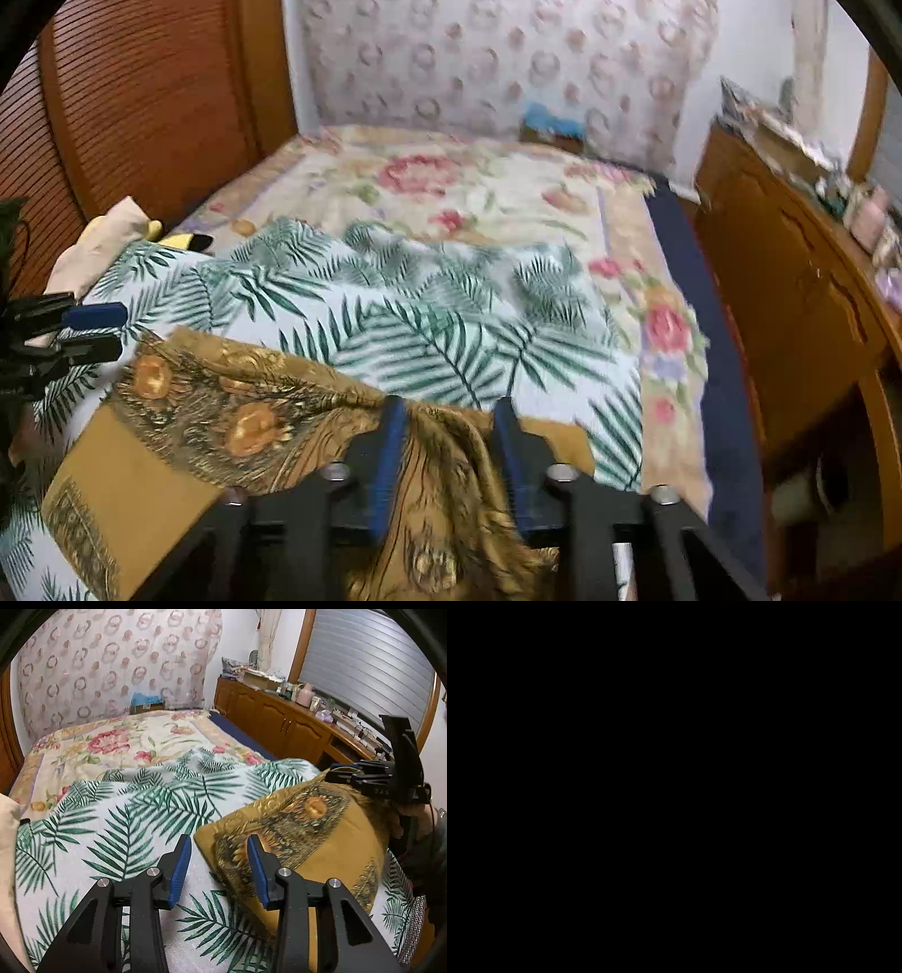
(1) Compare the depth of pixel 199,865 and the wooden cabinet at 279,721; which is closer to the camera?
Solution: Pixel 199,865
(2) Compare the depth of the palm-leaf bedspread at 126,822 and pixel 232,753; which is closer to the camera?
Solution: The palm-leaf bedspread at 126,822
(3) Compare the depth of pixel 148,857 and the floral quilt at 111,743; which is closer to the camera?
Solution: Pixel 148,857
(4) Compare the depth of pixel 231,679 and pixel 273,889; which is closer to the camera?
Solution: Pixel 273,889
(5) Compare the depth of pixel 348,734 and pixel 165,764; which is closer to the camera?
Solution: Pixel 165,764
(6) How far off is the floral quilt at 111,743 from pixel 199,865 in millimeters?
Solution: 841 millimeters
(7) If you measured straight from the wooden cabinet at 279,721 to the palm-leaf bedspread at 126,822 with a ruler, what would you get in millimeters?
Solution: 1486 millimeters
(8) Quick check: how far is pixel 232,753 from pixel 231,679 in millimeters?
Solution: 1398 millimeters
